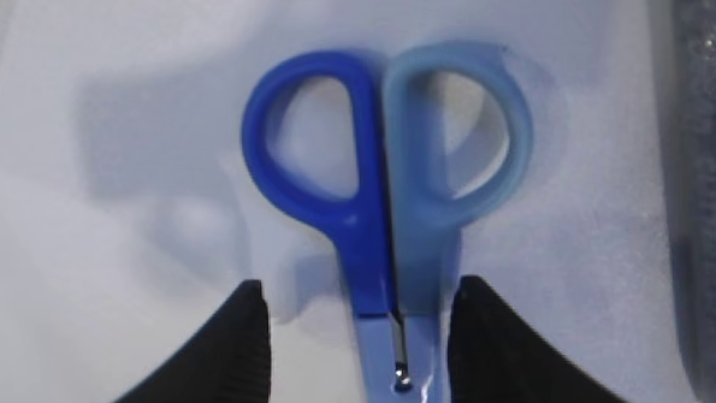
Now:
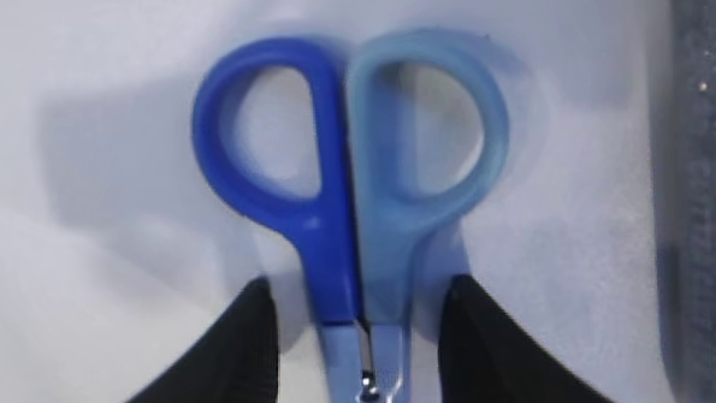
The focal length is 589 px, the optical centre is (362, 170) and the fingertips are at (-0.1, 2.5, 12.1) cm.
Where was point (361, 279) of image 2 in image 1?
[395, 274]
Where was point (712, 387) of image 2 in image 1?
out of view
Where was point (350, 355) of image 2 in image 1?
[384, 346]
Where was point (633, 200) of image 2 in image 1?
[646, 197]
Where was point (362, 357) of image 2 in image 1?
[396, 349]
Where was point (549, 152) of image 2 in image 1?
[569, 154]
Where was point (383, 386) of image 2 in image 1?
[416, 377]
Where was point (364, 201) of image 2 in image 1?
[397, 201]
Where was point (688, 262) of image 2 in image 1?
[700, 254]
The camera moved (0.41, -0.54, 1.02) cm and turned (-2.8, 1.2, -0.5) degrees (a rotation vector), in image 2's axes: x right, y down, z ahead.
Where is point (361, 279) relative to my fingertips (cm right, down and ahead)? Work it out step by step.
Match in image 1: (395, 274)
Lens distortion: small
Without the rotation = (395, 274) rotated by (2.8, -1.2, 0.5) degrees = (382, 245)
Parallax in y = 245 - 279 = -34 px
Pixels from centre = 245 - 170 = 75 px
Depth = (focal length · move down - pixels from centre · move ahead) / parallax = (589 · (-0.54) - 75 · 1.02) / (-34) = (-318.06 - 76.5) / (-34) = -394.56 / (-34) = 11.6 cm
Right of the camera = (x - centre x) · depth / focal length = (361 - 362) · 11.6 / 589 = 0.0 cm
Down from the camera = (y - centre y) · depth / focal length = (279 - 170) · 11.6 / 589 = 2.1 cm
Offset = (right, down, depth) - fingertips = (0.0, 2.1, 11.6) - (-0.1, 2.5, 12.1) = (0.1, -0.4, -0.5) cm
Is that point where the fingertips would close? yes
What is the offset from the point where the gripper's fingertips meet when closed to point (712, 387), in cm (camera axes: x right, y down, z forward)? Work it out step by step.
Match in image 1: out of view, so can't triangulate
Estimated depth ≈ 11.2 cm
Right of the camera = (x - centre x) · depth / focal length = (712 - 362) · 11.2 / 589 = 6.7 cm
Down from the camera = (y - centre y) · depth / focal length = (387 - 170) · 11.2 / 589 = 4.1 cm
Offset = (right, down, depth) - fingertips = (6.7, 4.1, 11.2) - (-0.1, 2.5, 12.1) = (6.8, 1.6, -0.9) cm
Is that point where the fingertips would close? no
